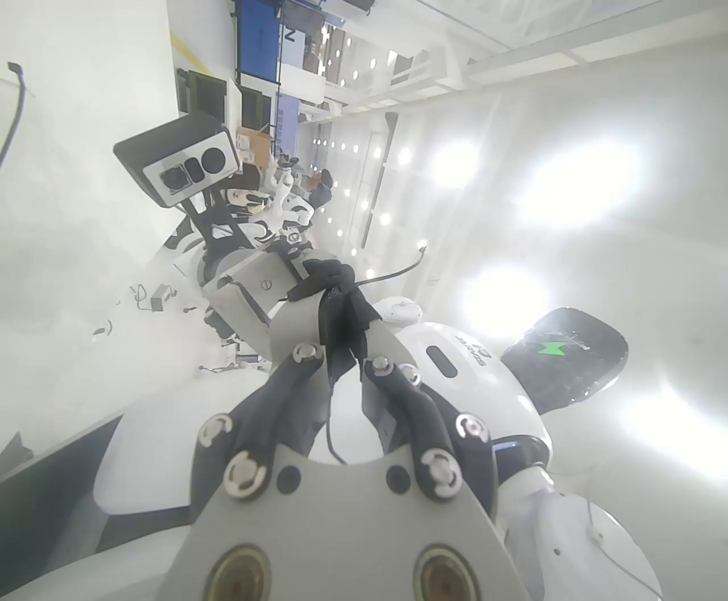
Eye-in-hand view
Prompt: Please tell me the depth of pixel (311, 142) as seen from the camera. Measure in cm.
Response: Roughly 695.8 cm

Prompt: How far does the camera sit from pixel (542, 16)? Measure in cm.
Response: Roughly 332.5 cm

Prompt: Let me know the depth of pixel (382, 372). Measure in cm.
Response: Roughly 9.0 cm

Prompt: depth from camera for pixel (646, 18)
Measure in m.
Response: Roughly 2.447 m

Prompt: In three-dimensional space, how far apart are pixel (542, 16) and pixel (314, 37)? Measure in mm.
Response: Roughly 3751 mm

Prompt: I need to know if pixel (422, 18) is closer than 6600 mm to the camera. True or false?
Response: True

